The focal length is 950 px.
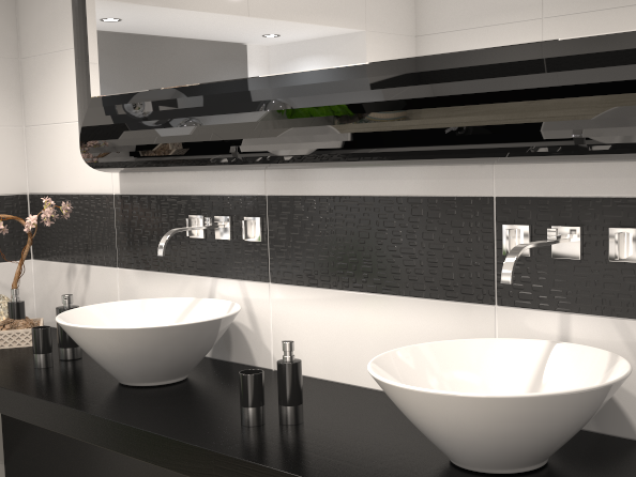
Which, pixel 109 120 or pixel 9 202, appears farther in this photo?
pixel 9 202

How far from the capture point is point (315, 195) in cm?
283

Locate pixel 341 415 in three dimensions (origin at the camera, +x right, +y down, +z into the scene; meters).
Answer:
(0.06, 0.46, 2.46)

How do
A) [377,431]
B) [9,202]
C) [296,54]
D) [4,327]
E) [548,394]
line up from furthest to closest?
[9,202] > [4,327] > [296,54] > [377,431] > [548,394]

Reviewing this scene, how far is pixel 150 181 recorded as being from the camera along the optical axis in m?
3.41

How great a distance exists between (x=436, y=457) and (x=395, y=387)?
0.97 feet

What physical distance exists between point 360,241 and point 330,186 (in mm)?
193

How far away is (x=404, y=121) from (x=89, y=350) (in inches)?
46.7

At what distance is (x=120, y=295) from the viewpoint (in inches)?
142

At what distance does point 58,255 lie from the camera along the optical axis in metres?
3.91

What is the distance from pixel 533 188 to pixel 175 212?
145 centimetres

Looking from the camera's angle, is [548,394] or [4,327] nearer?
[548,394]

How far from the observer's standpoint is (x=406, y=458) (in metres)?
2.09

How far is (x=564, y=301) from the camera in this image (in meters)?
2.26

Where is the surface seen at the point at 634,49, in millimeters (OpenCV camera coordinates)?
(610, -364, 1816)

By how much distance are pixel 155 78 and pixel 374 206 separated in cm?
80

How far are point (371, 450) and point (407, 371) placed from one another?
20 cm

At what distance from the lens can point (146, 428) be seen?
2.41 metres

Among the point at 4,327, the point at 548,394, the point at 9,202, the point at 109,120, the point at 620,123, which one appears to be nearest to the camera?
the point at 548,394

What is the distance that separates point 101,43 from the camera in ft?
10.2

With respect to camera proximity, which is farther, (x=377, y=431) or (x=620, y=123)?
(x=377, y=431)

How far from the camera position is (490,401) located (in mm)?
1769

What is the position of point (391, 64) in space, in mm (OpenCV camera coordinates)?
(174, -412, 2249)
